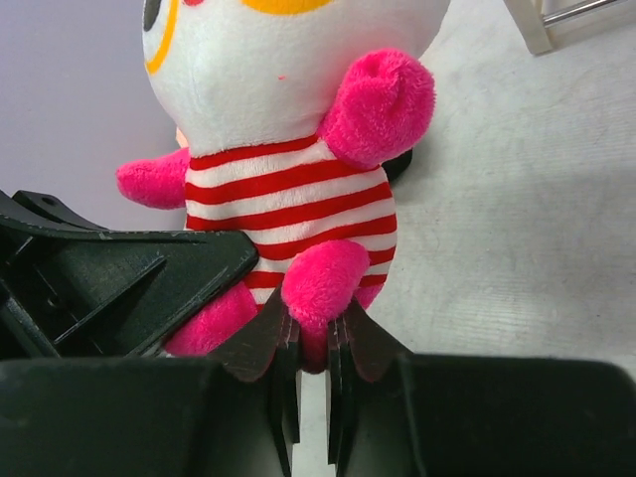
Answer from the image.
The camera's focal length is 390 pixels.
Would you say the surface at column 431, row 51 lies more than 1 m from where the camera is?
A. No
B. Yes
A
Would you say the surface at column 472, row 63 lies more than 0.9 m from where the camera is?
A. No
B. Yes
A
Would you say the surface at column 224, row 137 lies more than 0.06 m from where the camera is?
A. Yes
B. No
A
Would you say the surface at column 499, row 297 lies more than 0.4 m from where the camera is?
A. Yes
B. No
B
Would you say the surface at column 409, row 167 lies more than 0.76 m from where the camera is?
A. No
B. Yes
A
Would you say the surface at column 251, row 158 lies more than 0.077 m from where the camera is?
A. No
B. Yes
B
